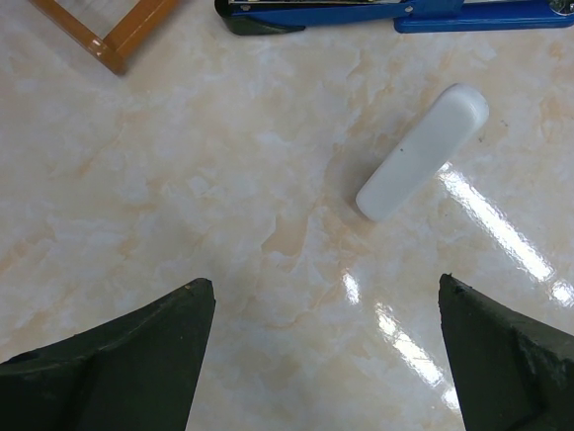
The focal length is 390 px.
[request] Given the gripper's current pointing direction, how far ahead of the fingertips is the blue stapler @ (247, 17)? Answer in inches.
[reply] ~9.0in.
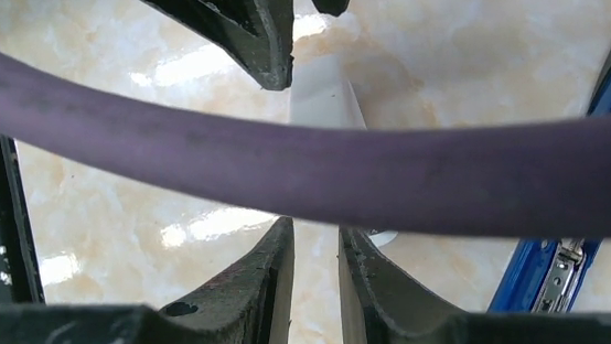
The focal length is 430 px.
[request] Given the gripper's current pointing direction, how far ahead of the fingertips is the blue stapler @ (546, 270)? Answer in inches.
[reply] ~0.8in.
